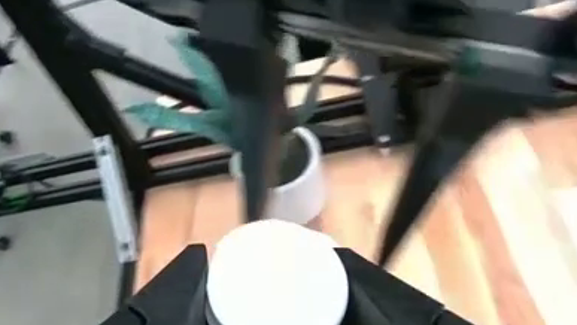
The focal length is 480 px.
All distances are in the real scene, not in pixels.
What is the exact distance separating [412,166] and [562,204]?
0.41 meters

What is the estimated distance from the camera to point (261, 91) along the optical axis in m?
0.17

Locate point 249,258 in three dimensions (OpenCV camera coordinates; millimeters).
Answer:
(-7, 18, 91)

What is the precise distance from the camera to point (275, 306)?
0.09 m

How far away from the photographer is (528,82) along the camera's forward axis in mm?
156

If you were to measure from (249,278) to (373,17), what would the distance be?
0.368ft

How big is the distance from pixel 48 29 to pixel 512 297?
1.631 ft

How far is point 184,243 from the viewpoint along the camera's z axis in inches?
22.15

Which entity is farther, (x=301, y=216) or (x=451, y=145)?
(x=301, y=216)

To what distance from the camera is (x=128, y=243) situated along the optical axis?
0.56 meters

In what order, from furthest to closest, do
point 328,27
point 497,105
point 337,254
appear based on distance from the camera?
point 328,27 → point 497,105 → point 337,254

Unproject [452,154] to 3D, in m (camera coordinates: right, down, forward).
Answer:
(0.053, -0.002, 0.168)

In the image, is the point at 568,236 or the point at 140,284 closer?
the point at 568,236

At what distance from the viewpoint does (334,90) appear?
25.99 inches

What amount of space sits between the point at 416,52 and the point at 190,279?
0.12 meters

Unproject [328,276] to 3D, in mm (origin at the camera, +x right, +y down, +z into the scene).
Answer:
(7, 21, 92)

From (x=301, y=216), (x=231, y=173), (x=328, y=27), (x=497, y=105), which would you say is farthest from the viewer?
(x=231, y=173)

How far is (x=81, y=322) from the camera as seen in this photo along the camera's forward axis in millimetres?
1457

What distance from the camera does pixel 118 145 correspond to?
571 millimetres

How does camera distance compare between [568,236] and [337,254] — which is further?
[568,236]

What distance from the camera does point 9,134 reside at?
7.059 feet

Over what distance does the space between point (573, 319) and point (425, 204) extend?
34.9 cm

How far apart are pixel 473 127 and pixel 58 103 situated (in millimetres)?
2403
